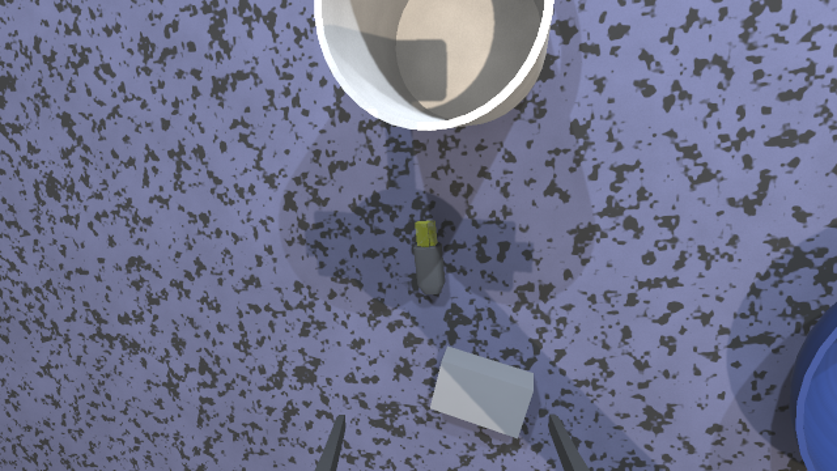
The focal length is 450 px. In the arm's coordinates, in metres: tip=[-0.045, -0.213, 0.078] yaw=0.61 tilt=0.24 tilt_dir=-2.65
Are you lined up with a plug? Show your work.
Plug: pixel (428, 258)
Where the gripper would land: (494, 256)
Offset right in the picture ≈ -0.040 m
Offset up in the picture ≈ 0.001 m
Picture right, in the arm's axes = (cos(yaw), sin(yaw)) = (cos(0.61), sin(0.61)) = (0.820, 0.573)
Picture up, in the arm's axes = (-sin(yaw), cos(yaw)) = (-0.573, 0.820)
Move = offset right × picture right + offset up × picture up = -0.040 × (0.820, 0.573) + 0.001 × (-0.573, 0.820) = (-0.033, -0.022) m
New position = tip + move = (-0.045, -0.213) + (-0.033, -0.022) = (-0.078, -0.235) m
Distance to move = √((-0.033)² + (-0.022)²) = 0.040 m
Lined up (within 0.02 m)? 0.040 ≥ 0.02, so no
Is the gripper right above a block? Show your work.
Block: pixel (483, 391)
Where the gripper would land: (494, 256)
Offset right in the picture ≈ -0.002 m
Offset up in the picture ≈ -0.084 m
Picture right, in the arm's axes = (cos(yaw), sin(yaw)) = (cos(0.61), sin(0.61)) = (0.820, 0.573)
Picture up, in the arm's axes = (-sin(yaw), cos(yaw)) = (-0.573, 0.820)
Move = offset right × picture right + offset up × picture up = -0.002 × (0.820, 0.573) + (-0.084) × (-0.573, 0.820) = (0.046, -0.070) m
New position = tip + move = (-0.045, -0.213) + (0.046, -0.070) = (0.001, -0.283) m
Distance to move = √(0.046² + (-0.070)²) = 0.084 m
Lined up (within 0.02 m)? 0.084 ≥ 0.02, so no
